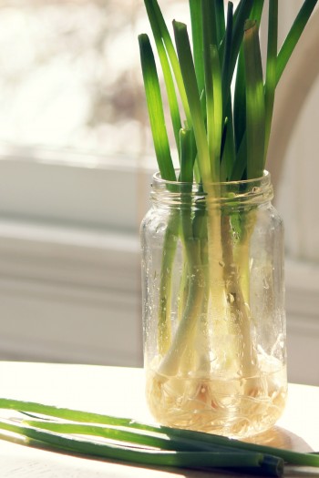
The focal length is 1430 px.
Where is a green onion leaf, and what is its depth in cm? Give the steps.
Location: (193, 97)
Opposite edges: (179, 23), (208, 181)
Size in pixels = √((208 - 179)² + (181 - 23)²) = 161 px
Actual size ≈ 8.3 cm
Depth = focal length · actual size / size in pixels = 1430 · 8.3 / 161 = 73.7 cm
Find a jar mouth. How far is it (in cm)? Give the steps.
Location: (212, 193)
Opposite edges: (150, 193), (272, 191)
Size in pixels = √((272 - 150)² + (193 - 191)²) = 122 px
Actual size ≈ 6.4 cm
Depth = focal length · actual size / size in pixels = 1430 · 6.4 / 122 = 75.0 cm
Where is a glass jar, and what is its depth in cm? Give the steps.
Location: (214, 307)
Opposite edges: (210, 185), (220, 432)
Size in pixels = √((220 - 210)² + (432 - 185)²) = 247 px
Actual size ≈ 13.2 cm
Depth = focal length · actual size / size in pixels = 1430 · 13.2 / 247 = 76.4 cm
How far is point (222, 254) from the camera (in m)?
0.757
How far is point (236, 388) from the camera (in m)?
0.757
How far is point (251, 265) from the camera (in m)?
0.772
